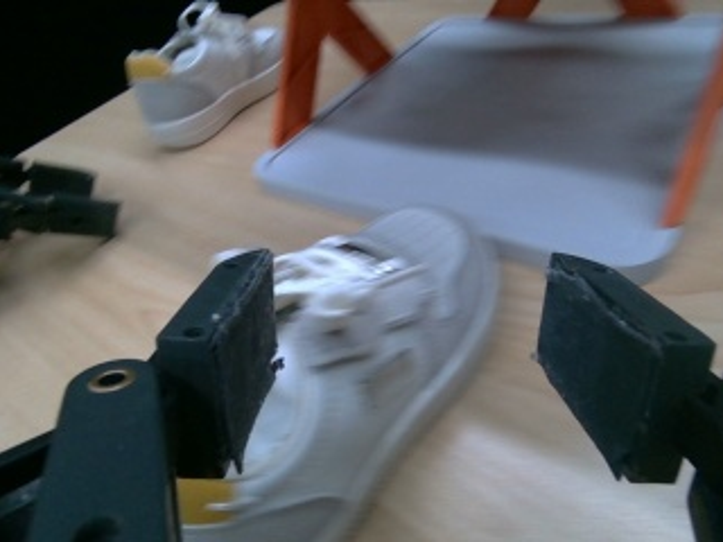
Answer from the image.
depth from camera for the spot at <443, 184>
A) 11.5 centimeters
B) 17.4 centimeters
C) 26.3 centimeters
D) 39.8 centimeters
C
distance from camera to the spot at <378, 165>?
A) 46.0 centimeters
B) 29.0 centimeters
B
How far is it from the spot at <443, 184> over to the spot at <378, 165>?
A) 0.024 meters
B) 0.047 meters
B
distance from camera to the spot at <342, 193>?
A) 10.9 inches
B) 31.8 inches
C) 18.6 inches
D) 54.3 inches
A
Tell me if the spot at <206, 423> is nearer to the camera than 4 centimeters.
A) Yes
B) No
B
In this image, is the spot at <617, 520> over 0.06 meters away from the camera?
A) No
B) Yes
B
